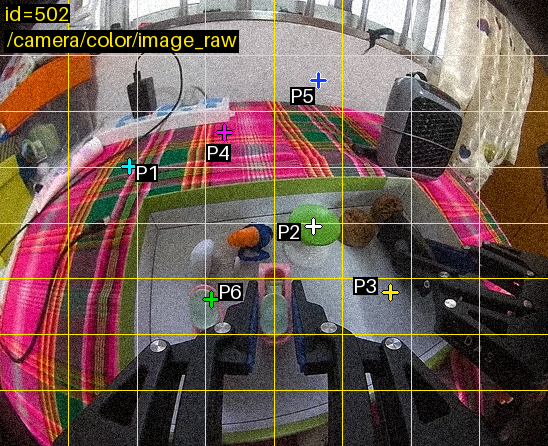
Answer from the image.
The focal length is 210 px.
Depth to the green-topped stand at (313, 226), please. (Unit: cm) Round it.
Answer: 13
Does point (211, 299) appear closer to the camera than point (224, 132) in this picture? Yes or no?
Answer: Yes.
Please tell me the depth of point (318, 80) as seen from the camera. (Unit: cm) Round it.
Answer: 40
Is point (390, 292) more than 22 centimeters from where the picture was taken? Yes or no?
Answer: No.
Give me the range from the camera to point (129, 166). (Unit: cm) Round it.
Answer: 21
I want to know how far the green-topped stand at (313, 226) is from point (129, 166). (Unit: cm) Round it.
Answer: 24
